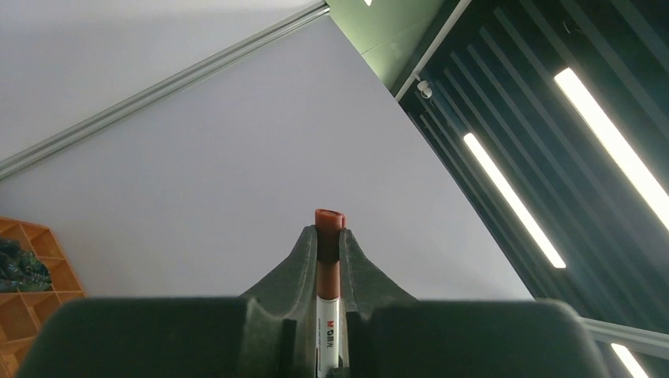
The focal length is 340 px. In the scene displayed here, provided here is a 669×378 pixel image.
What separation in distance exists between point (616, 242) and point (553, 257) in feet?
1.677

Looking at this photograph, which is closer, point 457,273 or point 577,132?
point 457,273

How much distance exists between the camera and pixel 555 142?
2.016 meters

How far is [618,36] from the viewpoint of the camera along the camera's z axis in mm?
1549

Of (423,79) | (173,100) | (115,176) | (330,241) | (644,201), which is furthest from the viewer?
(423,79)

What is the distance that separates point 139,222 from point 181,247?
118 millimetres

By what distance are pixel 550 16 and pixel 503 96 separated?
0.502 metres

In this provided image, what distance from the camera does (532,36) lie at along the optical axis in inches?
72.21

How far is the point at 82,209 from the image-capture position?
79.1 centimetres

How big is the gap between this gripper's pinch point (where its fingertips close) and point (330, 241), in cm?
2.0

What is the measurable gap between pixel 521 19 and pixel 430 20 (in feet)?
1.598

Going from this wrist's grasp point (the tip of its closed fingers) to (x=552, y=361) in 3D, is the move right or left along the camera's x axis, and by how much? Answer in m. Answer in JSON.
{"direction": "right", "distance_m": 0.022}

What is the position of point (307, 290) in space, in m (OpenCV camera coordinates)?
(-0.007, 0.024, 0.083)

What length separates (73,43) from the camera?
619 mm

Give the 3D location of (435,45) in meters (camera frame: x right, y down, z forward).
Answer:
(0.635, -0.940, 2.148)

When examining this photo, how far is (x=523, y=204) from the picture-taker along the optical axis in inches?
99.51

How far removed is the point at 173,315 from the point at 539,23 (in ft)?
7.189

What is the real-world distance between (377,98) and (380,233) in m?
0.371

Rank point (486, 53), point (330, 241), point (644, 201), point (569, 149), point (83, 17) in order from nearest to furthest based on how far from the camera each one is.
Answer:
1. point (330, 241)
2. point (83, 17)
3. point (644, 201)
4. point (569, 149)
5. point (486, 53)

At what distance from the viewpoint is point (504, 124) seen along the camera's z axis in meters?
2.236

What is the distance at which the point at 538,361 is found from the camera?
30 mm

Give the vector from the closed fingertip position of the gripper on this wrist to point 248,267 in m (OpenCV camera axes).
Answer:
(-0.208, 0.162, 0.667)

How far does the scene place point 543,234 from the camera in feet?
8.171

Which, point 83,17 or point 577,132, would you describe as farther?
point 577,132

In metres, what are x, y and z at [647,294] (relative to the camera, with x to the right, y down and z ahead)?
(1.904, 0.628, 2.054)

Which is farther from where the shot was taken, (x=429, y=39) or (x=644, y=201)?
(x=429, y=39)

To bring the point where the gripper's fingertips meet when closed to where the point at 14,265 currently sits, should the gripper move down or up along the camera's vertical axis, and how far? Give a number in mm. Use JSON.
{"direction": "down", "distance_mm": 108}
